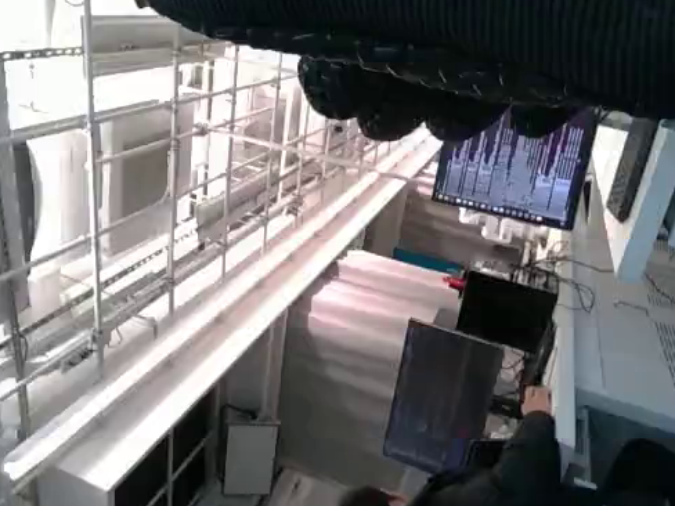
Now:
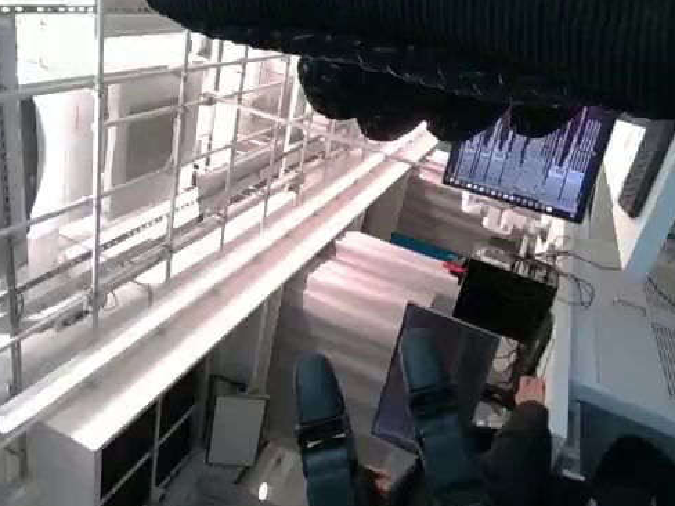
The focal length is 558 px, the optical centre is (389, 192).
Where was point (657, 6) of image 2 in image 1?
on the gripper
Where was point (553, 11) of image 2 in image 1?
on the gripper
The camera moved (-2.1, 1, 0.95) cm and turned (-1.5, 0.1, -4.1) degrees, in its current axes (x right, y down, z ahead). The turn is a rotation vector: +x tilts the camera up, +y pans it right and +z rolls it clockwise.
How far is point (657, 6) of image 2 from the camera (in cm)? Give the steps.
Match in image 1: it moves with the camera, so can't triangulate
Depth ≈ 5.5 cm
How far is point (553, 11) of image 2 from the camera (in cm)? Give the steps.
Match in image 1: it moves with the camera, so can't triangulate
Depth ≈ 5.9 cm
